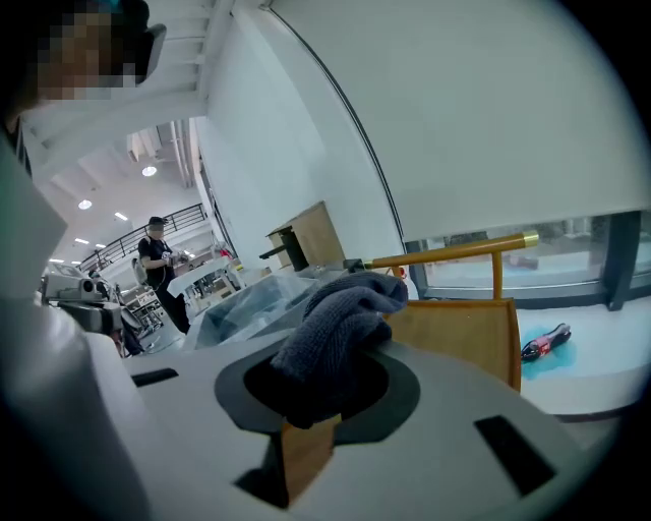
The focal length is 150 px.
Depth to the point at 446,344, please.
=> 21.2 cm
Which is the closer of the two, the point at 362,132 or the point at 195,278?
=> the point at 362,132
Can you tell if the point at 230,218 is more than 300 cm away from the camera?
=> no
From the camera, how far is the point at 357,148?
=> 50.4 cm
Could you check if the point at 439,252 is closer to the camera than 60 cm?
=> yes
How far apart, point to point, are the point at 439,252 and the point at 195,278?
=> 175.4 cm
